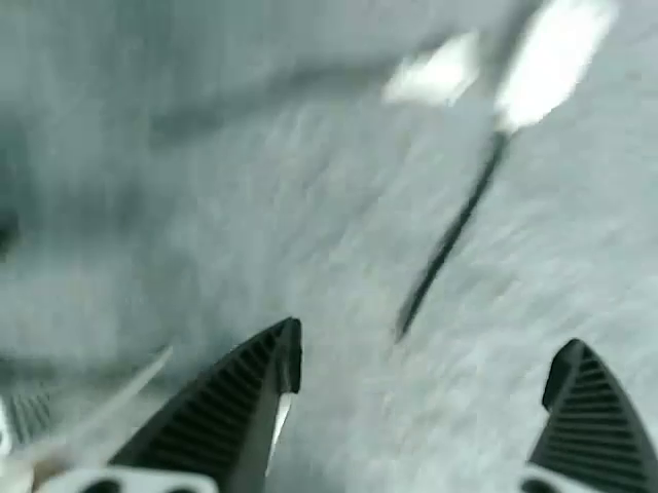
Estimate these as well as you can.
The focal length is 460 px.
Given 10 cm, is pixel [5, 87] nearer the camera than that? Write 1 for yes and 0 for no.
0

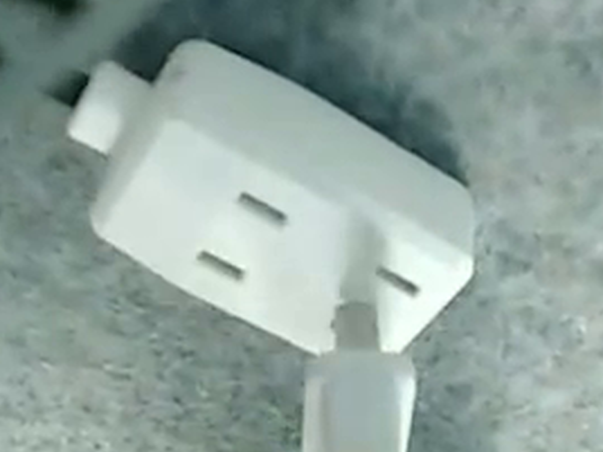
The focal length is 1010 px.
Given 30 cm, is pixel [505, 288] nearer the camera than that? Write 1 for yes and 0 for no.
1

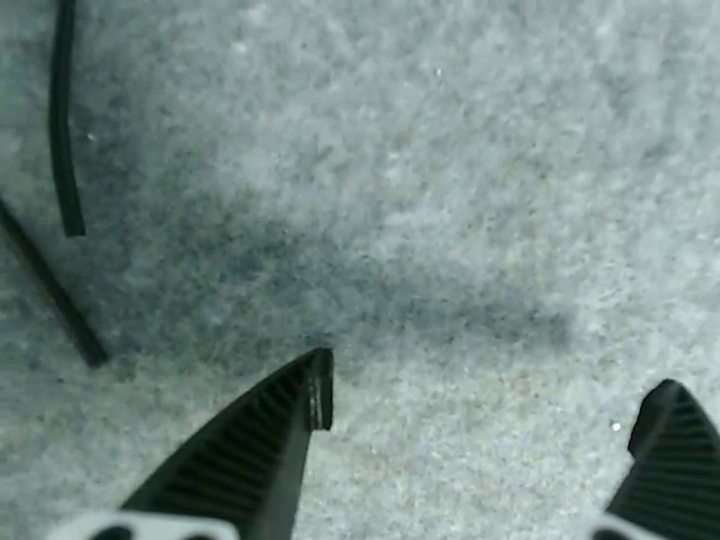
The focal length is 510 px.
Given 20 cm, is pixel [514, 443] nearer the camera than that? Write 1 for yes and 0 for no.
1

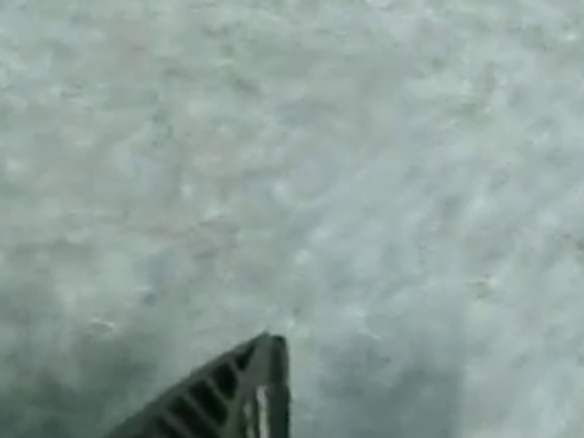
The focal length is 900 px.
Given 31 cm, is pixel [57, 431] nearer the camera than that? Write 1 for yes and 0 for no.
1

